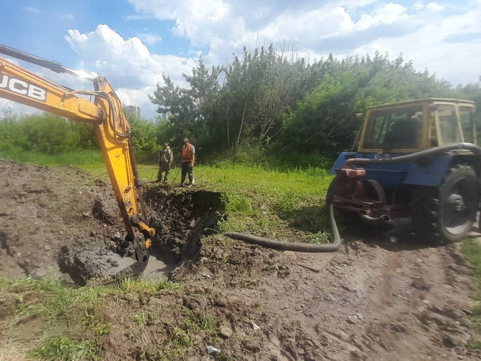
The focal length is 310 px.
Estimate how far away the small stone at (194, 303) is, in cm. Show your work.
Edges: (182, 302), (207, 302)
Real span ≈ 25.4 cm
Apparent span = 207 − 182 = 25 px
Depth = focal length × real span / apparent span = 310 × 25.4 / 25 = 315.0 cm
